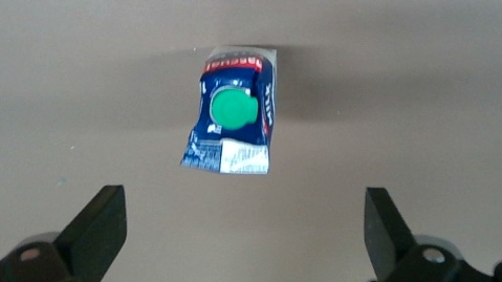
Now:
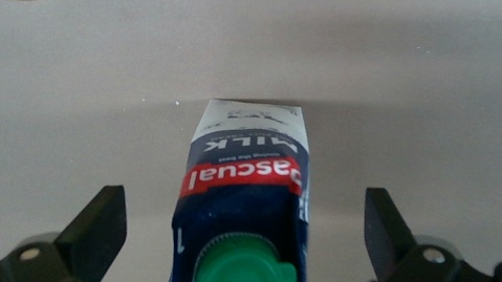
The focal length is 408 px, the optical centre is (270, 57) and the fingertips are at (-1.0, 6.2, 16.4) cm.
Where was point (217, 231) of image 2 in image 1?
[221, 86]
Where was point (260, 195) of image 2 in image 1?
[241, 73]
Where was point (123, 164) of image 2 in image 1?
[159, 90]
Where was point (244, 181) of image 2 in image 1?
[233, 66]
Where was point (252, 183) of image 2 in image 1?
[237, 67]
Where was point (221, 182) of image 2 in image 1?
[222, 67]
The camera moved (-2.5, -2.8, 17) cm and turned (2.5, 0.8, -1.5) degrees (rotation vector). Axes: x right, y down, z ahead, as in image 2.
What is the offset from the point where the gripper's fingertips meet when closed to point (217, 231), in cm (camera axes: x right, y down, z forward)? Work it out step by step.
Match in image 1: (221, 86)
Lens distortion: small
Corrected for the turn = (221, 86) rotated by (-2.5, -0.8, 1.5) degrees = (214, 103)
Parallax in y = 103 − 231 = -128 px
Pixels from centre = 103 − 57 = 46 px
Depth = (focal length × move down − pixels from centre × move ahead) ÷ parallax = (408 × (-2.8) − 46 × 17) ÷ (-128) = (-1142.4 − 782) ÷ (-128) = -1924.4 ÷ (-128) = 15.0 cm
Right of the camera = (x − centre x) × depth ÷ focal length = (217 − 270) × 15.0 ÷ 408 = -1.9 cm
Down from the camera = (y − centre y) × depth ÷ focal length = (231 − 57) × 15.0 ÷ 408 = 6.4 cm
From the fingertips = (right, down, depth) − fingertips = (-1.9, 6.4, 15.0) − (-1.0, 6.2, 16.4) = (-0.9, 0.2, -1.4) cm
Between the fingers? yes
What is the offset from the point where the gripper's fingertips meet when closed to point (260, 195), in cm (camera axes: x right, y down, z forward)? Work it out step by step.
Match in image 1: (241, 73)
Lens distortion: small
Corrected for the turn = (241, 73) rotated by (-2.5, -0.8, 1.5) degrees = (235, 90)
Parallax in y = 90 − 195 = -105 px
Pixels from centre = 90 − 57 = 33 px
Depth = (focal length × move down − pixels from centre × move ahead) ÷ parallax = (408 × (-2.8) − 33 × 17) ÷ (-105) = (-1142.4 − 561) ÷ (-105) = -1703.4 ÷ (-105) = 16.2 cm
Right of the camera = (x − centre x) × depth ÷ focal length = (260 − 270) × 16.2 ÷ 408 = -0.4 cm
Down from the camera = (y − centre y) × depth ÷ focal length = (195 − 57) × 16.2 ÷ 408 = 5.5 cm
From the fingertips = (right, down, depth) − fingertips = (-0.4, 5.5, 16.2) − (-1.0, 6.2, 16.4) = (0.6, -0.7, -0.2) cm
Between the fingers? yes
